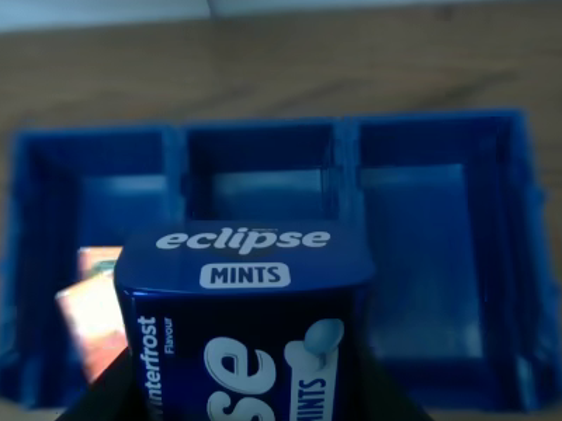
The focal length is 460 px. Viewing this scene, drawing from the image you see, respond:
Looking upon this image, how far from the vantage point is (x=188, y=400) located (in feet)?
0.217

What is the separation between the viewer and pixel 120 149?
28.6 centimetres

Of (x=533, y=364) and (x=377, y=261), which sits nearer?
(x=533, y=364)

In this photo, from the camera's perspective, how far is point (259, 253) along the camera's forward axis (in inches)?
2.72

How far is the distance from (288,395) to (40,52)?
0.394 metres

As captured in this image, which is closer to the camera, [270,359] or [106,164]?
[270,359]

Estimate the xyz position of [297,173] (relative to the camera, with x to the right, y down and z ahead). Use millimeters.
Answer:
(11, -27, 333)

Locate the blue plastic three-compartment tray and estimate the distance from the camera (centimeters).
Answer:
(274,127), 26.1 centimeters

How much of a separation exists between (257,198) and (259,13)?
6.12 inches

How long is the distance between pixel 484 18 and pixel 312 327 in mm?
376

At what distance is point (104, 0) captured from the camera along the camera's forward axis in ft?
1.105

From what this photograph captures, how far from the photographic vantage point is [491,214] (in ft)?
0.969

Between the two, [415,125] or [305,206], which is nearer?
[415,125]

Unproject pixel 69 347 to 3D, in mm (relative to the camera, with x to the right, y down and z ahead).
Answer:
(-136, 88, 291)

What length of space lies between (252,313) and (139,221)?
0.929 ft

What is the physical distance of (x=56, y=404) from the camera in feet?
0.910

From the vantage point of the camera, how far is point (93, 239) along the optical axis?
324 millimetres

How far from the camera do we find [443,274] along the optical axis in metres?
0.318
